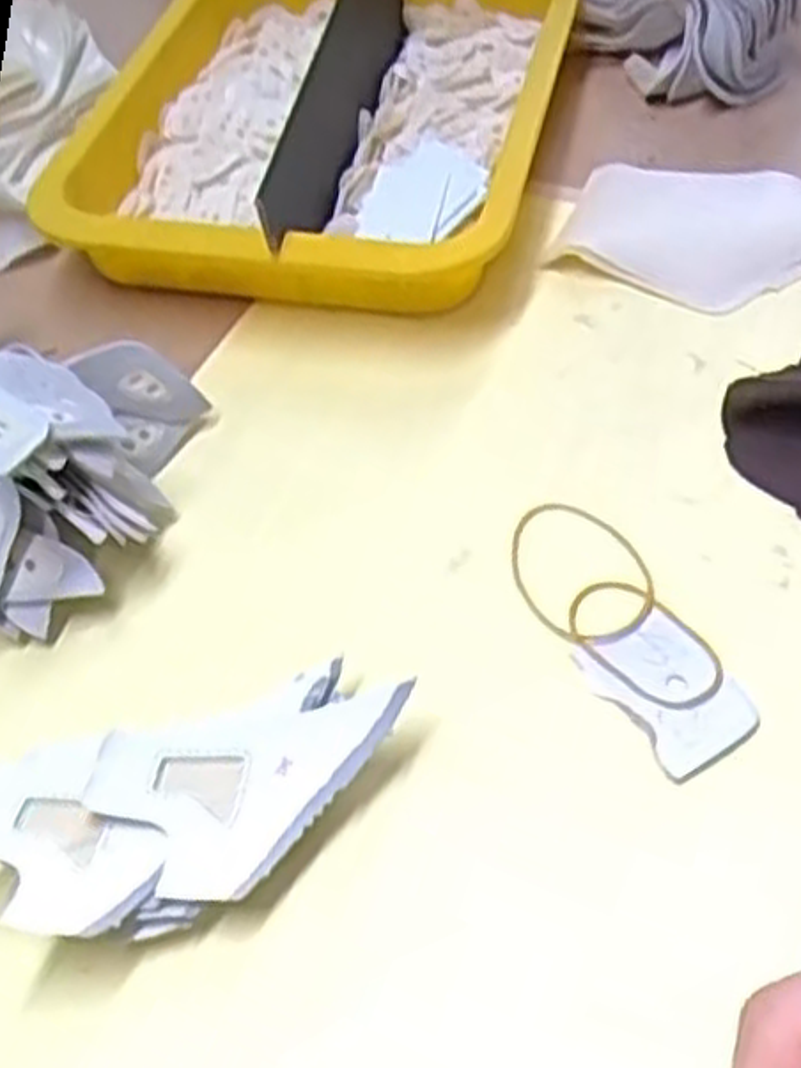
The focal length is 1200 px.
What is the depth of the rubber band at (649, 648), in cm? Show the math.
Edges: (576, 639), (723, 678)
Real span: about 4.7 cm
Span in pixels = sqrt((723 - 576)^2 + (678 - 639)^2) = 152 px
Distance = focal length * real span / span in pixels = 1200 * 4.7 / 152 = 37.1 cm
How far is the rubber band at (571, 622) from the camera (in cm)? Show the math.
Edges: (512, 576), (651, 576)
Real span: about 4.6 cm
Span in pixels = 651 - 512 = 139 px
Distance = focal length * real span / span in pixels = 1200 * 4.6 / 139 = 39.7 cm
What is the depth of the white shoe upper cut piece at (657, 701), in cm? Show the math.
Edges: (614, 631), (719, 761)
Real span: about 5.1 cm
Span in pixels = sqrt((719 - 614)^2 + (761 - 631)^2) = 167 px
Distance = focal length * real span / span in pixels = 1200 * 5.1 / 167 = 36.6 cm
